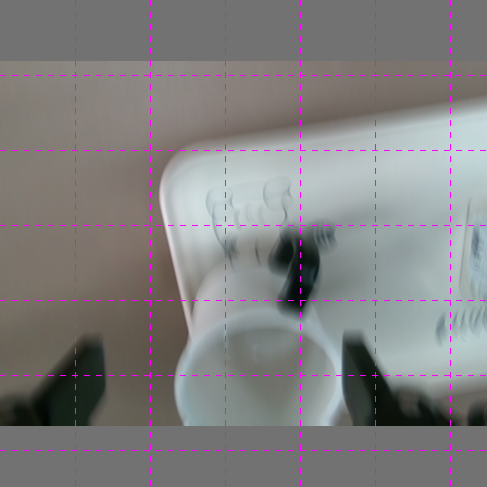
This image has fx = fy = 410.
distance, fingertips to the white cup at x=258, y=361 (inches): 6.2
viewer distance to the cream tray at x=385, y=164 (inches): 11.2
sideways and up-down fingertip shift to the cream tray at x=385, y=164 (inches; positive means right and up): [4.1, 2.9]
